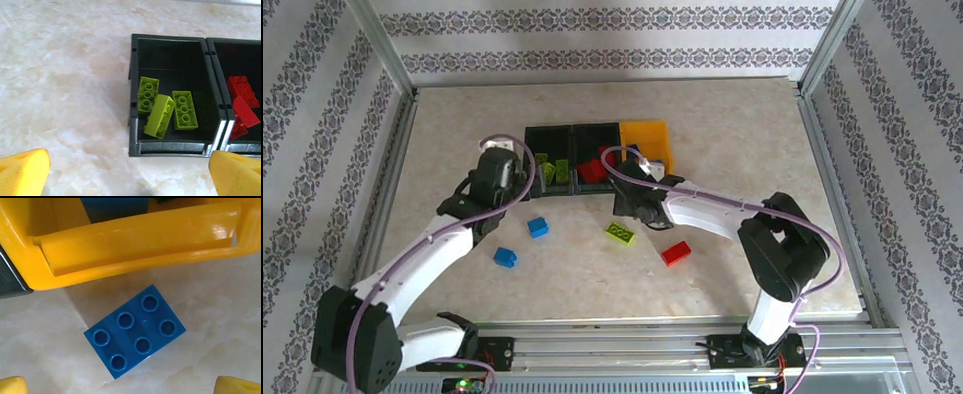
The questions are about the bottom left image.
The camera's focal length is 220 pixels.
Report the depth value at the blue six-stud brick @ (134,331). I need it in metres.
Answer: 0.117 m
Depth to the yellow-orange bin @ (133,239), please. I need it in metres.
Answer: 0.099 m
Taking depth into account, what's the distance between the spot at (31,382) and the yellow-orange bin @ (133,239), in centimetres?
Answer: 11.2 cm
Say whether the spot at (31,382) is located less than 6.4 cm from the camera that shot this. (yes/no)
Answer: no
